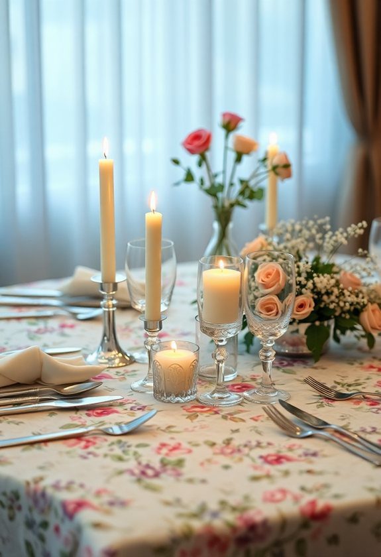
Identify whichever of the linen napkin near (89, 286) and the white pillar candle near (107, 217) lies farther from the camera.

The linen napkin, it's more distant.

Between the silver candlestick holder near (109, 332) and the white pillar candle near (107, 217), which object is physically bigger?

The white pillar candle is larger.

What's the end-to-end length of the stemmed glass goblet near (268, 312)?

0.18 metres end to end.

